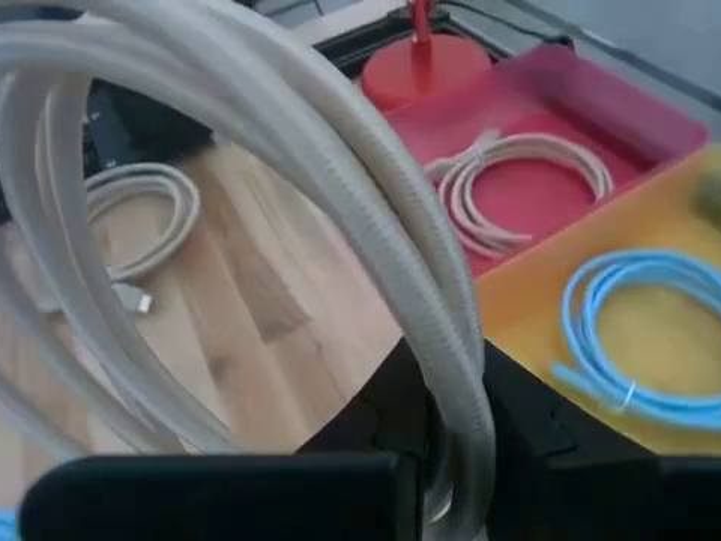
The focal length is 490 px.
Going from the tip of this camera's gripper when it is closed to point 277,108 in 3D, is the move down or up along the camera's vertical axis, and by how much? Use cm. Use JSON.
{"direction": "up", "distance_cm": 4.0}

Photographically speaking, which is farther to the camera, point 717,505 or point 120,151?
point 120,151

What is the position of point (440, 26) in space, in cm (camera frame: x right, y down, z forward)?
(10.1, -30.5, 60.4)

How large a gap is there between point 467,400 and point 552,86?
488 mm

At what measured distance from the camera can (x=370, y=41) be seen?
0.624 metres

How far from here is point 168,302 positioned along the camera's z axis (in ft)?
1.390

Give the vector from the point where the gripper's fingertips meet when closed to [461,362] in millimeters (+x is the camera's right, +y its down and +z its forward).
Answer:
(-5, -6, -36)

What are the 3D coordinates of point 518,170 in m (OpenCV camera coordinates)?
(0.150, -0.094, 0.450)

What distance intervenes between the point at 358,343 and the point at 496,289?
0.113 meters

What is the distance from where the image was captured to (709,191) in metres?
0.357

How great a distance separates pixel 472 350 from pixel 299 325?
0.317 m

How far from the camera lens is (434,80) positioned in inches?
20.28

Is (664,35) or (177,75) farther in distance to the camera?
(664,35)

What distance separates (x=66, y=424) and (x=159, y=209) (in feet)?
0.720

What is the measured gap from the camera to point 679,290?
0.339 meters

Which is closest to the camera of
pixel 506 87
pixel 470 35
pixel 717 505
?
pixel 717 505

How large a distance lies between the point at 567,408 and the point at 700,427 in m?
0.263

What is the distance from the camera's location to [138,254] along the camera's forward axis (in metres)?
0.468

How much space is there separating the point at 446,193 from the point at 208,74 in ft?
1.254

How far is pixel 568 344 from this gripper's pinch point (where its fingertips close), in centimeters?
26.0

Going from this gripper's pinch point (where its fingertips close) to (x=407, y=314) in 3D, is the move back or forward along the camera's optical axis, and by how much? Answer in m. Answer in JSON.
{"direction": "back", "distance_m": 0.038}

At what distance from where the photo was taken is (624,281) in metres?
0.343

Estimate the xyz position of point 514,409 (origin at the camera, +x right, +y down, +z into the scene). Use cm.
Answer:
(2.3, 2.0, 7.0)

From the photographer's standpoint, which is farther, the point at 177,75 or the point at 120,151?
the point at 120,151

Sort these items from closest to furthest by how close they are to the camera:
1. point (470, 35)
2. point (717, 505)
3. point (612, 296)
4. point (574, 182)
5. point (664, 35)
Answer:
point (717, 505)
point (612, 296)
point (574, 182)
point (470, 35)
point (664, 35)

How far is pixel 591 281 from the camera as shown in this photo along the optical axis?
1.084ft

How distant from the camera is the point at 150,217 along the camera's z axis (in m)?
0.500
